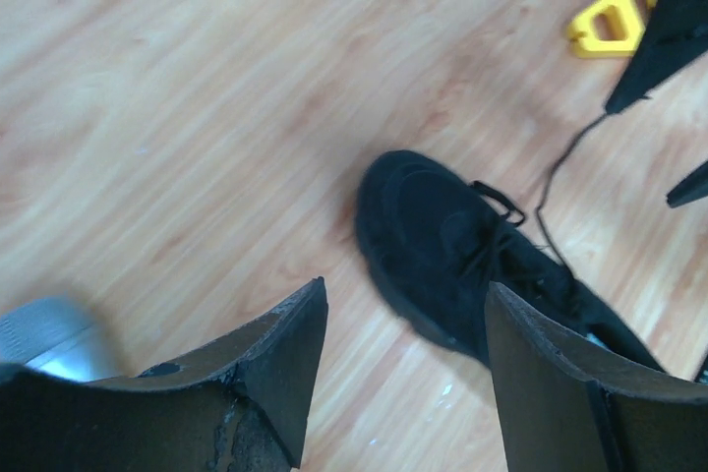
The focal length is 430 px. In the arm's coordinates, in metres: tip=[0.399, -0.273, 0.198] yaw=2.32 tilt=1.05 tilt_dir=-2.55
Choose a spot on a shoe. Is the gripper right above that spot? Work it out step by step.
Shoe: pixel (441, 246)
Where the gripper would land: (342, 294)
Gap right in the image ≈ 0.055 m
Gap up in the image ≈ 0.031 m
Image right, in the arm's axes = (cos(yaw), sin(yaw)) = (cos(2.32), sin(2.32)) = (-0.681, 0.732)
Image up, in the arm's axes = (-sin(yaw), cos(yaw)) = (-0.732, -0.681)
Move = gap right × image right + gap up × image up = 0.055 × (-0.681, 0.732) + 0.031 × (-0.732, -0.681) = (-0.060, 0.019) m
Target = tip + move = (0.399, -0.273) + (-0.060, 0.019) = (0.339, -0.254) m
Length of the move = √((-0.060)² + 0.019²) = 0.063 m
Lined up (within 0.02 m)? 0.063 ≥ 0.02, so no
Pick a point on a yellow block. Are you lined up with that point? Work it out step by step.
Yellow block: pixel (591, 49)
Where the gripper would land: (342, 294)
Gap right in the image ≈ 0.226 m
Gap up in the image ≈ 0.234 m
Image right, in the arm's axes = (cos(yaw), sin(yaw)) = (cos(2.32), sin(2.32)) = (-0.681, 0.732)
Image up, in the arm's axes = (-sin(yaw), cos(yaw)) = (-0.732, -0.681)
Move = gap right × image right + gap up × image up = 0.226 × (-0.681, 0.732) + 0.234 × (-0.732, -0.681) = (-0.325, 0.006) m
Target = tip + move = (0.399, -0.273) + (-0.325, 0.006) = (0.074, -0.267) m
Length of the move = √((-0.325)² + 0.006²) = 0.325 m
Lined up (within 0.02 m)? 0.325 ≥ 0.02, so no
